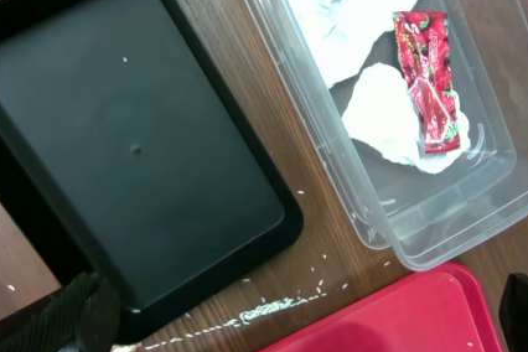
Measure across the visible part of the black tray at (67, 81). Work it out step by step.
Real size ≈ 19.3 cm
Edges: (4, 205), (218, 73)
Apparent size = sqrt((218 - 4)^2 + (205 - 73)^2) = 251 px
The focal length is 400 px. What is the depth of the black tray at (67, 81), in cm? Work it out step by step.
Depth = focal length * real size / apparent size = 400 * 19.3 / 251 = 30.8 cm
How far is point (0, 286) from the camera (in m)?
0.33
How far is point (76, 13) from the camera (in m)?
0.33
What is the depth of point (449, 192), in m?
0.41
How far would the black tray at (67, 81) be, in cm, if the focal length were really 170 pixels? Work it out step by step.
Depth = focal length * real size / apparent size = 170 * 19.3 / 251 = 13.1 cm
